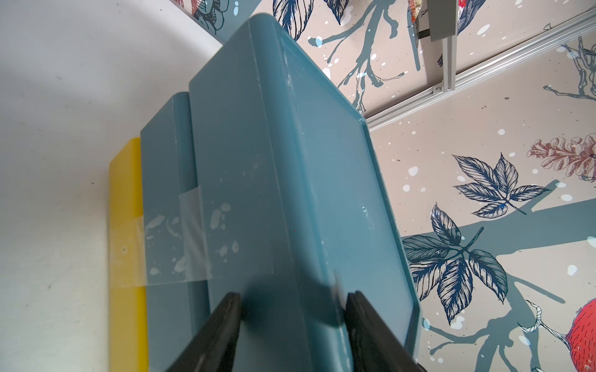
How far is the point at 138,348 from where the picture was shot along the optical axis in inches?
5.93

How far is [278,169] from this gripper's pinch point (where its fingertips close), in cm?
5.6

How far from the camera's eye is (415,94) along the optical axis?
0.81 meters

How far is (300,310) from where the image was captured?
0.08 meters

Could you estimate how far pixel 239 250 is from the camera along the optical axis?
0.346 feet

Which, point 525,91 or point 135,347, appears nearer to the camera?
point 135,347

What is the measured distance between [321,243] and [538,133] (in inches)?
33.84

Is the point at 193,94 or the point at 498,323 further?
the point at 498,323

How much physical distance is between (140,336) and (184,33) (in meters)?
0.42

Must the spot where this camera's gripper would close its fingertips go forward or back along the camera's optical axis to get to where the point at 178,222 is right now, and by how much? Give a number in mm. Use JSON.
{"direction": "forward", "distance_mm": 43}

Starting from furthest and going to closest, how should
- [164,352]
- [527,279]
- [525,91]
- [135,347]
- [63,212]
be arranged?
1. [525,91]
2. [527,279]
3. [63,212]
4. [135,347]
5. [164,352]

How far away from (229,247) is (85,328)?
7.14 inches

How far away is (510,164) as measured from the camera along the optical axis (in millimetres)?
615

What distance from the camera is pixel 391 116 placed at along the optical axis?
82.8 cm

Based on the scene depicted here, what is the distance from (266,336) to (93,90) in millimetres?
303

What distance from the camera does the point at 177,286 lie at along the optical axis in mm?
132

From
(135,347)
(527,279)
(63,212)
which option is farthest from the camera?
(527,279)

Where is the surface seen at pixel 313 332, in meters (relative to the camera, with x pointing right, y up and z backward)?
(0.007, -0.054, -0.080)

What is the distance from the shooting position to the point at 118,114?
24.8 centimetres

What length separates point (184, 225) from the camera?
134 millimetres

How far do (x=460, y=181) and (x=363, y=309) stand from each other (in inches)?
31.04

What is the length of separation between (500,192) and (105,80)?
92.3cm

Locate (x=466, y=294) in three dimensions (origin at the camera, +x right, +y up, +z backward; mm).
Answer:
(515, -316, -625)

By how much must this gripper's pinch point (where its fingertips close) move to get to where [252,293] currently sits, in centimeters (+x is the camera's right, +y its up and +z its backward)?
(-2.0, 0.2, -0.3)

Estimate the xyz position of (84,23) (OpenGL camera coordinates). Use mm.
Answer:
(-248, 177, -247)

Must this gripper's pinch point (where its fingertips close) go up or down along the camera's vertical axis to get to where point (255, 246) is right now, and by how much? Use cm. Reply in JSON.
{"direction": "up", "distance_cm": 2.1}

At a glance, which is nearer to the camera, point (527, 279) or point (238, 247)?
point (238, 247)
